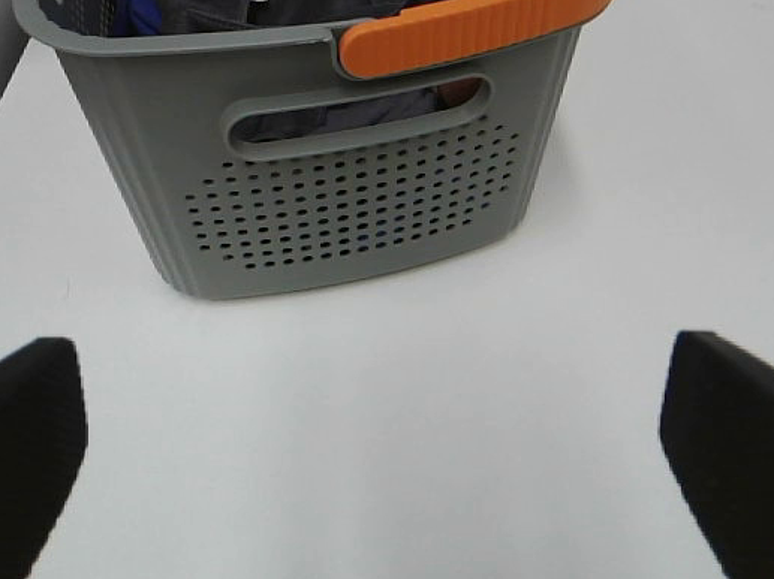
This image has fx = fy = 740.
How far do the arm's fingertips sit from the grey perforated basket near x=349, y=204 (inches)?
~9.9 inches

